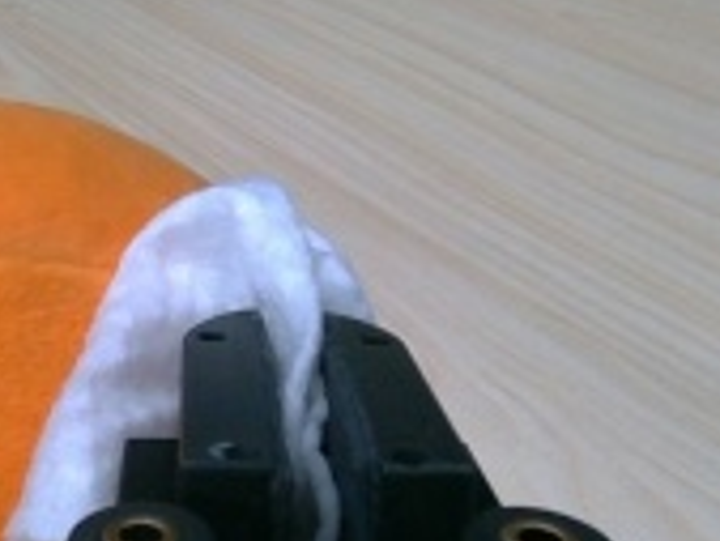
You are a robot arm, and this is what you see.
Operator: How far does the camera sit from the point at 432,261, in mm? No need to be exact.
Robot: 266 millimetres.
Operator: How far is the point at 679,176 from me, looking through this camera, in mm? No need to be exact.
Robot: 297 millimetres.
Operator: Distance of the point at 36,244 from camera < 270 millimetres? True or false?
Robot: True.
